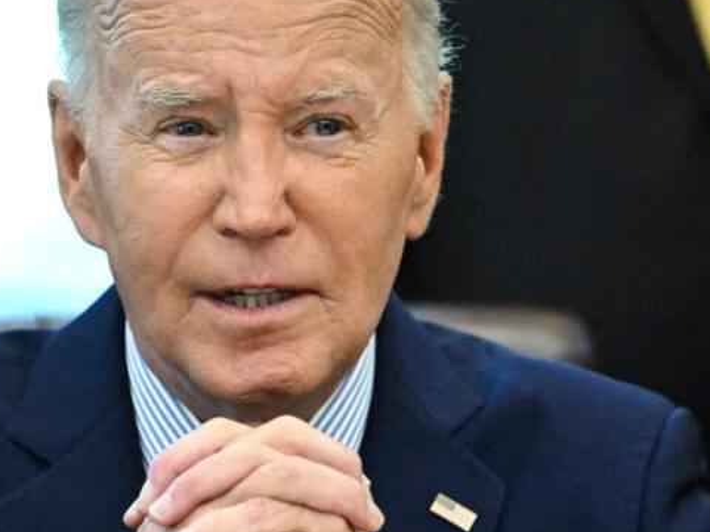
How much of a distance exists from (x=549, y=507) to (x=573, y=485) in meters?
0.04

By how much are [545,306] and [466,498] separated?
171cm

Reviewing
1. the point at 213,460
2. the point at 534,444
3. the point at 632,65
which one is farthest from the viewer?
the point at 632,65

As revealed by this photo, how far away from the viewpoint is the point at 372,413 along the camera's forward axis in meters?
4.36

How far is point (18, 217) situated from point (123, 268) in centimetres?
355

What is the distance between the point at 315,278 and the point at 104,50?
27 centimetres

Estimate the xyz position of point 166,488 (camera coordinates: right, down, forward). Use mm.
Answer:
(-146, 173, 3700)

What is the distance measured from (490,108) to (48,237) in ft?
5.85

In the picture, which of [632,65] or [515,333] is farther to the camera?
[632,65]

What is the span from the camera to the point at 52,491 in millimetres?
4188

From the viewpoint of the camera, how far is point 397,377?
4387 mm

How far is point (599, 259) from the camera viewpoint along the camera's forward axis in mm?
5946

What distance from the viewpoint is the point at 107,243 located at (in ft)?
13.4

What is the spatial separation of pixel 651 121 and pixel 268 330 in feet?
6.83

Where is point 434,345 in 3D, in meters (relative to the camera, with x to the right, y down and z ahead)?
(0.08, 0.08, 4.53)

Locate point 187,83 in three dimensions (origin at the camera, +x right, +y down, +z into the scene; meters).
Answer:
(-0.14, -0.15, 3.89)

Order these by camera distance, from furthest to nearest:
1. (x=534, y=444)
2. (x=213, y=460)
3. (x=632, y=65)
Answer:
(x=632, y=65)
(x=534, y=444)
(x=213, y=460)

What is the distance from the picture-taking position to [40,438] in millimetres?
4251

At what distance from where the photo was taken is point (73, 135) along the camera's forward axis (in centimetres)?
418

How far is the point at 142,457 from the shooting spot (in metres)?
4.29

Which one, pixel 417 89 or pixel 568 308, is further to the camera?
pixel 568 308

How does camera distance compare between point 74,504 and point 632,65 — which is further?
point 632,65

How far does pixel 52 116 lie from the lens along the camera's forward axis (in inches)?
168
